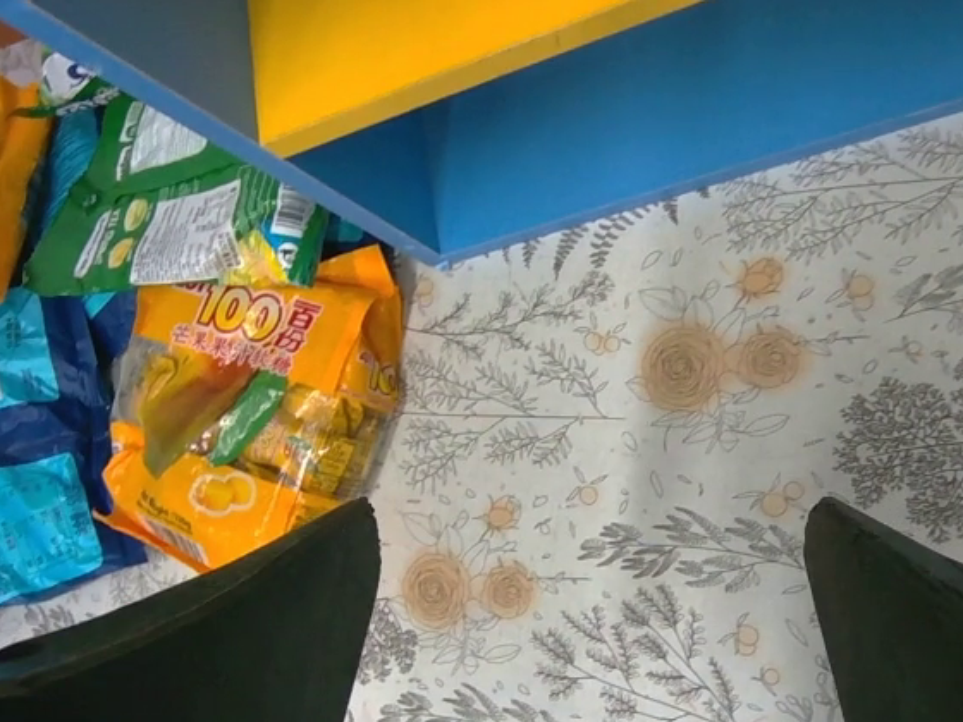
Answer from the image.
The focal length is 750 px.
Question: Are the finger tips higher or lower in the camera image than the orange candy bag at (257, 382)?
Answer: lower

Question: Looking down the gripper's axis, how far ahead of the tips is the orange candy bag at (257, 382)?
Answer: 7 inches

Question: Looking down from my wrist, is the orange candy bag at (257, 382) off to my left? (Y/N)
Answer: Y

